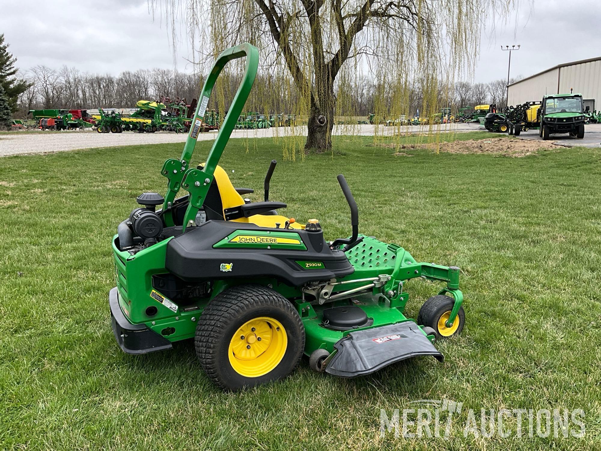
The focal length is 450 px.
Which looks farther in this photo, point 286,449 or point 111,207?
point 111,207

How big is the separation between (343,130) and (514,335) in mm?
8492

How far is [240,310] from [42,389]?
1.23 m

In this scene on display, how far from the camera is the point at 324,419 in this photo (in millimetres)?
2281

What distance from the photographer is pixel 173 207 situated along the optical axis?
3.00m

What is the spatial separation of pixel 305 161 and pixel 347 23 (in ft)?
17.2

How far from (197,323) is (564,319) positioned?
2727mm

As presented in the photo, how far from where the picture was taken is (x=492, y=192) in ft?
29.0

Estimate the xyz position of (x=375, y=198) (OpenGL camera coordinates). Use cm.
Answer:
(143, 52, -855)

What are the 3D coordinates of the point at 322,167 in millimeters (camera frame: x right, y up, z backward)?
(614, 1629, -12570)

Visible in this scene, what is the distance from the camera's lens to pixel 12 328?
10.6 feet

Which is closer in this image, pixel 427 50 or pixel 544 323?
pixel 544 323

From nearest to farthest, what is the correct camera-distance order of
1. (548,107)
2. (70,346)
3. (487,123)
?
(70,346)
(548,107)
(487,123)

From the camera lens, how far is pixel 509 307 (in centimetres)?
366

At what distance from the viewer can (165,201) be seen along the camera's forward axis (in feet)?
9.48

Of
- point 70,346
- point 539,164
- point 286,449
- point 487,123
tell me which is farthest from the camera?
point 487,123

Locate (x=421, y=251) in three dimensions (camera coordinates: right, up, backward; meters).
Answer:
(1.40, -0.30, -5.14)

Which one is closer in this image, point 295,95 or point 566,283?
point 566,283

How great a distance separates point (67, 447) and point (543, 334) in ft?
9.96

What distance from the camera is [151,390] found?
2479 millimetres

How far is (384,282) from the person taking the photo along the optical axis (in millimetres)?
3098

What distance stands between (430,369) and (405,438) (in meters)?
0.64

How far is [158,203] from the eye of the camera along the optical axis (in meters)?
2.87
